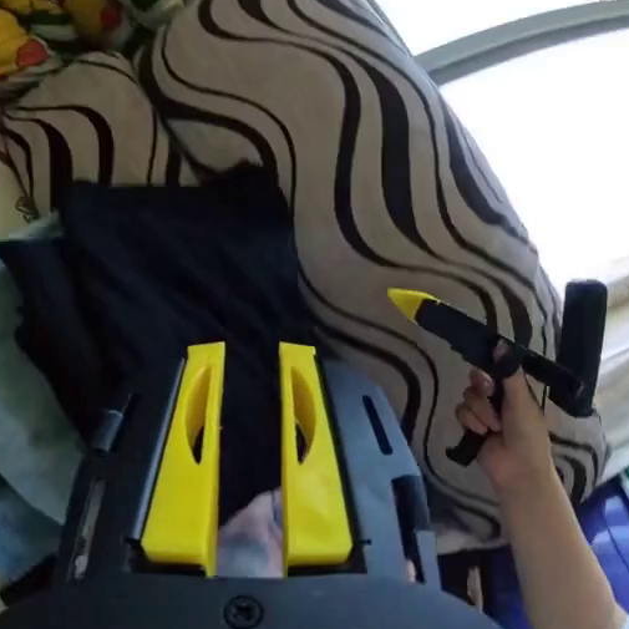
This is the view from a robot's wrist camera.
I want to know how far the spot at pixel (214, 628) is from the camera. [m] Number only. 0.039
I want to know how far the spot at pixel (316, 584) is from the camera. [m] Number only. 0.048
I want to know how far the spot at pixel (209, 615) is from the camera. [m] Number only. 0.040
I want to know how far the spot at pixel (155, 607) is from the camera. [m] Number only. 0.039
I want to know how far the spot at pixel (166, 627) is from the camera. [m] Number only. 0.037
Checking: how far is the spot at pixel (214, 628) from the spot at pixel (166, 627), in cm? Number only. 0.8
